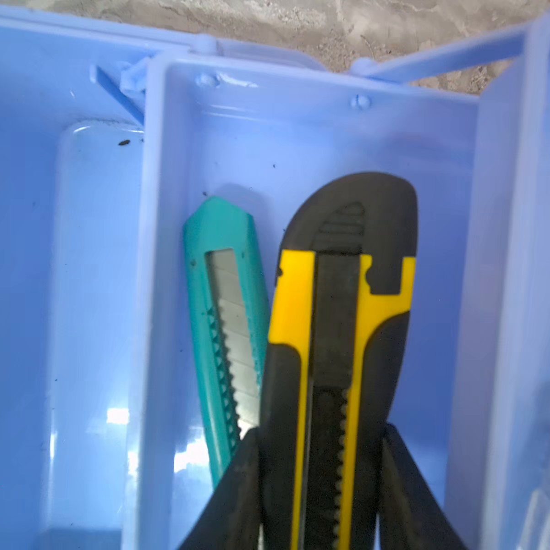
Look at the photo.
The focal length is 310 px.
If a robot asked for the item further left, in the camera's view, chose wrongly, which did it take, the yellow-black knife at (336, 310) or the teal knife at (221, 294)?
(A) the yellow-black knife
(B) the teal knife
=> A
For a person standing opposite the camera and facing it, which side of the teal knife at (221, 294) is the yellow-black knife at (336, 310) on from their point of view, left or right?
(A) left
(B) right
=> A
